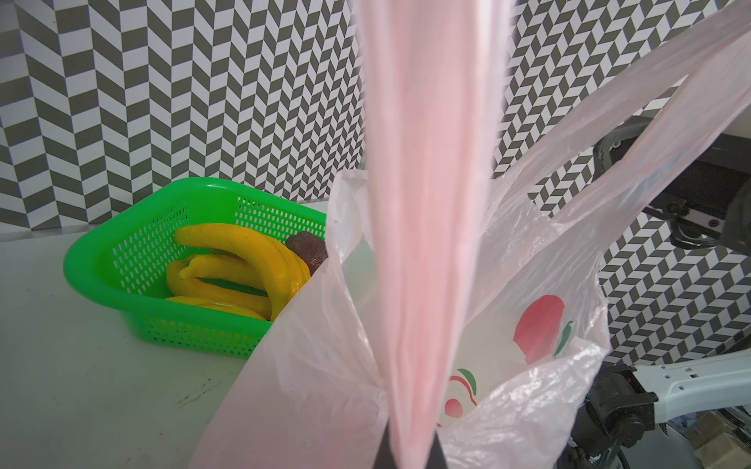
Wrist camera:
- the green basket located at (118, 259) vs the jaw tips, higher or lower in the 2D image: higher
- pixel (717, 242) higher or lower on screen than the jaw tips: higher
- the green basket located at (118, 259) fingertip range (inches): 14
